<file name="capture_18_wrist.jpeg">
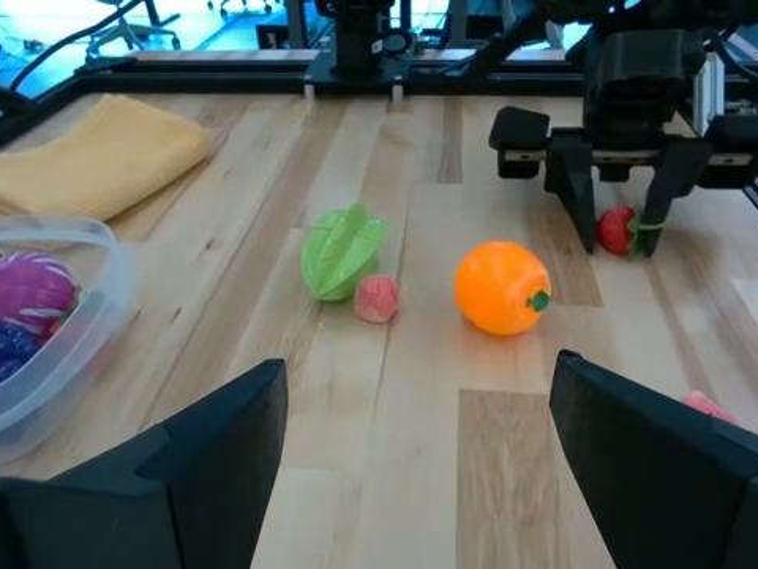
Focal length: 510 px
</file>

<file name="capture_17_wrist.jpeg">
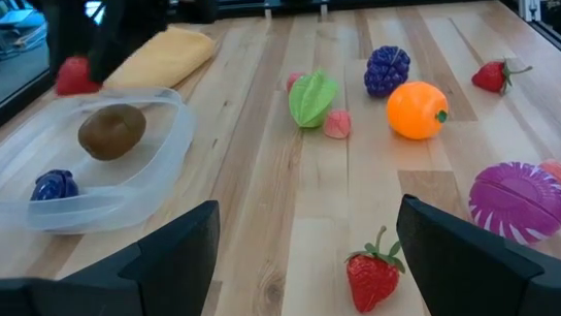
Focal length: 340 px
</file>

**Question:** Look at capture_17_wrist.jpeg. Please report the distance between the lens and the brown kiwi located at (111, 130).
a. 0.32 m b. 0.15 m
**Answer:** a

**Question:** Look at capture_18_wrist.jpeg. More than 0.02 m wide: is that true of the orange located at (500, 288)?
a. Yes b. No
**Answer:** a

